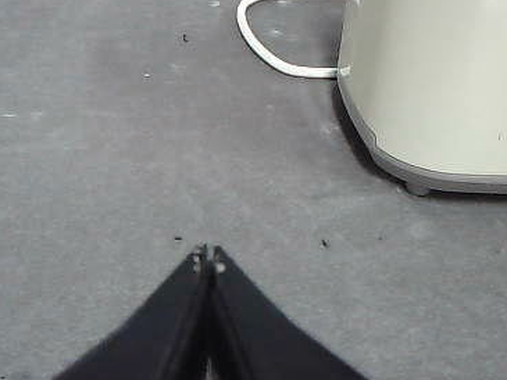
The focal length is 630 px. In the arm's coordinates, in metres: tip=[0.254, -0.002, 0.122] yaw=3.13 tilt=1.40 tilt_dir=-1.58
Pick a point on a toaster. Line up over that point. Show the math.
Toaster: pixel (503, 15)
Going straight down, the gripper lands: below the picture
Error right in the picture ≈ 0.128 m
Error up in the picture ≈ 0.163 m
Picture right, in the arm's axes = (cos(yaw), sin(yaw)) = (cos(3.13), sin(3.13)) = (-1.000, 0.012)
Picture up, in the arm's axes = (-sin(yaw), cos(yaw)) = (-0.012, -1.000)
Move = error right * picture right + error up * picture up = 0.128 * (-1.000, 0.012) + 0.163 * (-0.012, -1.000) = (-0.130, -0.161) m
New position = tip + move = (0.254, -0.002) + (-0.130, -0.161) = (0.124, -0.163) m
Length of the move = sqrt((-0.130)^2 + (-0.161)^2) = 0.207 m
Lined up already (within 0.02 m)? 0.207 >= 0.02, so no
